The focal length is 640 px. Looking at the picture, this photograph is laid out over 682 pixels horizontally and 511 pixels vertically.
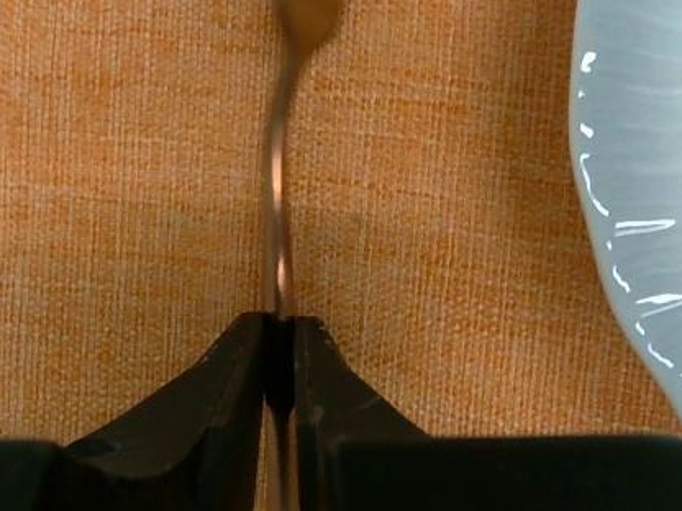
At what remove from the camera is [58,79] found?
0.149 meters

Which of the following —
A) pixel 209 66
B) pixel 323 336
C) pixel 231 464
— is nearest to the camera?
pixel 231 464

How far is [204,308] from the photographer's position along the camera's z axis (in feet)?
0.496

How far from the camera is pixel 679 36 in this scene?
0.345 feet

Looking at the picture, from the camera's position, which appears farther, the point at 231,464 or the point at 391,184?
the point at 391,184

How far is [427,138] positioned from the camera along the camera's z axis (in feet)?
0.469

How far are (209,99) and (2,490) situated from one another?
0.127 m

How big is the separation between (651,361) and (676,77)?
0.151 feet

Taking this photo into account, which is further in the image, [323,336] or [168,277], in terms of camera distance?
[168,277]

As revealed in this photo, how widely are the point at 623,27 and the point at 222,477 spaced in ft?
0.301

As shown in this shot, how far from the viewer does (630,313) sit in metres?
0.105

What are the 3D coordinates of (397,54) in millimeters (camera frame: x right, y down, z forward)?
(12, -45, 143)

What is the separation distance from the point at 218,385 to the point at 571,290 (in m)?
0.081

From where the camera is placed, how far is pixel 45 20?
148 mm

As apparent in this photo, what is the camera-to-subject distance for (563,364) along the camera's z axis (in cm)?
14.1

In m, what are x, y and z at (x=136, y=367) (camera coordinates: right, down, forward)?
(-0.049, 0.027, 0.152)

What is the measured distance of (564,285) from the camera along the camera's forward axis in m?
0.140

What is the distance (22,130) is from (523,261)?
0.393ft

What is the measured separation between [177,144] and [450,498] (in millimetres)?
131

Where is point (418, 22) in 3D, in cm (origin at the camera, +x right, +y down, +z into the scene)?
(1.7, -5.1, 14.2)

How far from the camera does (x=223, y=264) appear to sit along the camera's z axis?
15.1 centimetres

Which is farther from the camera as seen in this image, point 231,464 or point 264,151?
point 264,151

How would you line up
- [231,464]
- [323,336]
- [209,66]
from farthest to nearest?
[209,66] > [323,336] > [231,464]
